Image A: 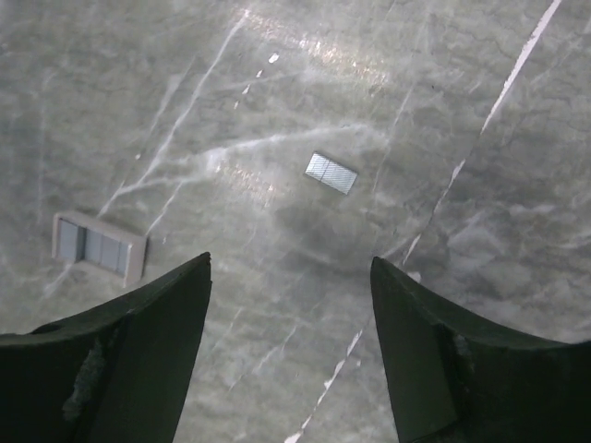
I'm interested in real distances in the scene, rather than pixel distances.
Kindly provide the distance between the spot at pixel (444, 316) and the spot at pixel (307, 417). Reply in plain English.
A straight line from the spot at pixel (444, 316) to the spot at pixel (307, 417) would be 7 inches long.
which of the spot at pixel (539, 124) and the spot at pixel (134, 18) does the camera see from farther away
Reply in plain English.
Of the spot at pixel (539, 124) and the spot at pixel (134, 18), the one farther from the camera is the spot at pixel (134, 18).
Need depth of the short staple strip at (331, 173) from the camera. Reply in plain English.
The short staple strip at (331, 173) lies at roughly 7 inches from the camera.
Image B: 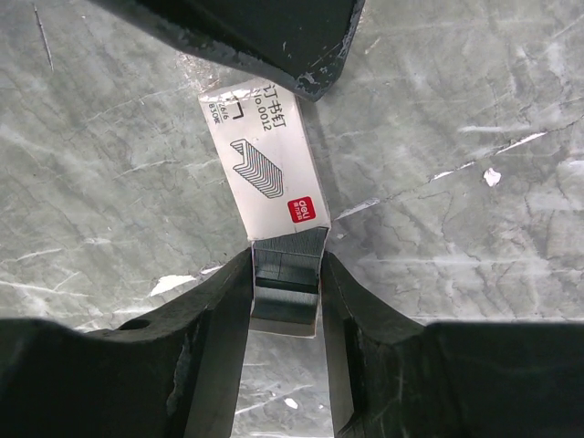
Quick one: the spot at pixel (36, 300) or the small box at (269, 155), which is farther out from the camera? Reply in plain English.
Of the small box at (269, 155) and the spot at pixel (36, 300), the camera is farther from the spot at pixel (36, 300).
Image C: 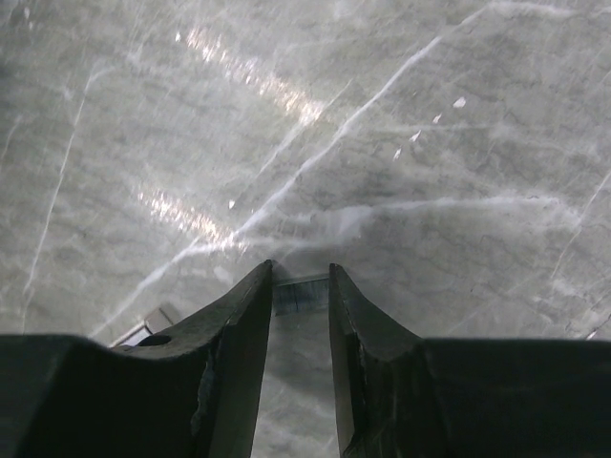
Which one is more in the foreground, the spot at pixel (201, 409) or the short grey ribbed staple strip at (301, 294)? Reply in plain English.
Depth-wise, of the spot at pixel (201, 409) and the short grey ribbed staple strip at (301, 294), the nearer is the spot at pixel (201, 409).
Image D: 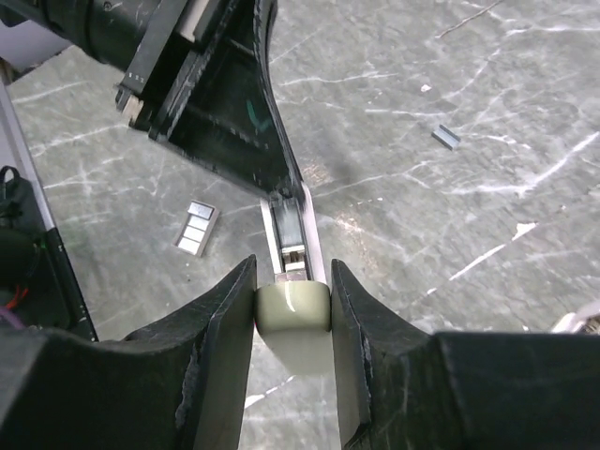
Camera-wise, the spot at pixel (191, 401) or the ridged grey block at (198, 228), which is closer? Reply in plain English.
In this photo, of the spot at pixel (191, 401) and the ridged grey block at (198, 228), the one closer to the camera is the spot at pixel (191, 401).
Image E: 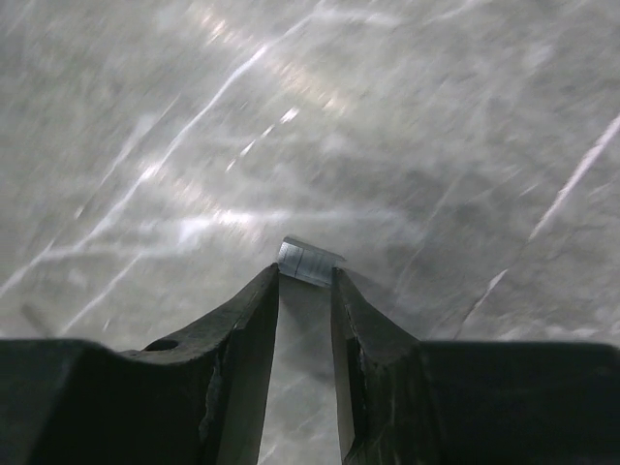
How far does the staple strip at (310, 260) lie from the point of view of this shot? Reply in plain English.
As far as I can tell, the staple strip at (310, 260) is 6 inches from the camera.
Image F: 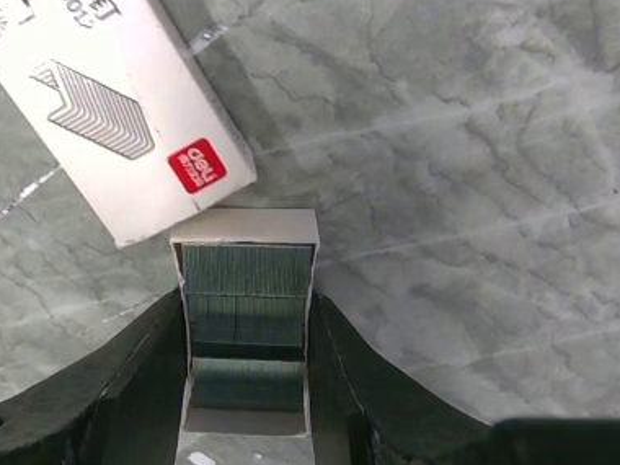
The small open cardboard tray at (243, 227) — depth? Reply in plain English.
The camera is separated from the small open cardboard tray at (243, 227) by 5 inches.
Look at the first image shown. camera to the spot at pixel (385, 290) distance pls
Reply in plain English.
The estimated depth of the spot at pixel (385, 290) from the camera is 5 inches.
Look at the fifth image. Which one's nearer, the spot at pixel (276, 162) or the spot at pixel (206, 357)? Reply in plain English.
Between the spot at pixel (206, 357) and the spot at pixel (276, 162), the nearer to the camera turns out to be the spot at pixel (206, 357).
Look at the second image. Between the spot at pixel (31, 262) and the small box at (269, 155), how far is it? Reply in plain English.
The estimated distance from the spot at pixel (31, 262) to the small box at (269, 155) is 5 inches.
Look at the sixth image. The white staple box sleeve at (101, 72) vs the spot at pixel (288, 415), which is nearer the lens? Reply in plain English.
Checking the white staple box sleeve at (101, 72) against the spot at pixel (288, 415), the one with less depth is the white staple box sleeve at (101, 72).
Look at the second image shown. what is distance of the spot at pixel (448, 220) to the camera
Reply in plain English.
As far as I can tell, the spot at pixel (448, 220) is 6 inches from the camera.
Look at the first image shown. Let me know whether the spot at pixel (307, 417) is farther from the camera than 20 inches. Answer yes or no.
No
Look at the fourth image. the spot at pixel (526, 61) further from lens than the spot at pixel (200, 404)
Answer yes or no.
Yes
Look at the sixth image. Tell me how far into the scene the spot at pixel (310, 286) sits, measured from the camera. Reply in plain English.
The spot at pixel (310, 286) sits 5 inches from the camera.
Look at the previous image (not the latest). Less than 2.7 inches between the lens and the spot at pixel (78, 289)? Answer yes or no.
No
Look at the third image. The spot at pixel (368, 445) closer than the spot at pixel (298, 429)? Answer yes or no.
Yes
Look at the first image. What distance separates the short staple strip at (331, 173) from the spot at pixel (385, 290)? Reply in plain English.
The straight-line distance between the short staple strip at (331, 173) and the spot at pixel (385, 290) is 3 inches.
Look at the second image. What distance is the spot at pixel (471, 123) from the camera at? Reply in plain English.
The spot at pixel (471, 123) sits 5 inches from the camera.
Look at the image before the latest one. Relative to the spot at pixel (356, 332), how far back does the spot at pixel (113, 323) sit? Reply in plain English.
Subtracting the depth of the spot at pixel (356, 332) from that of the spot at pixel (113, 323) gives 3 inches.
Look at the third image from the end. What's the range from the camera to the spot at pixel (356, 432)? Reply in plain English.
The image puts the spot at pixel (356, 432) at a depth of 3 inches.
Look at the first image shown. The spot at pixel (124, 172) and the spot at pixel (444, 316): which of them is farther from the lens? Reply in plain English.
Between the spot at pixel (124, 172) and the spot at pixel (444, 316), the greater distance from the camera belongs to the spot at pixel (124, 172).
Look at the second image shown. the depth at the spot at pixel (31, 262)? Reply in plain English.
The camera sees the spot at pixel (31, 262) at a depth of 6 inches.
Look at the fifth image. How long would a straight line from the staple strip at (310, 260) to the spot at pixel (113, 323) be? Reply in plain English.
In the real scene, the staple strip at (310, 260) and the spot at pixel (113, 323) are separated by 4 inches, point to point.
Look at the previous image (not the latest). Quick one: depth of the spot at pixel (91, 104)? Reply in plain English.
The depth of the spot at pixel (91, 104) is 6 inches.
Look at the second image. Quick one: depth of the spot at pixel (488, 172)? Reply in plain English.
The image puts the spot at pixel (488, 172) at a depth of 5 inches.
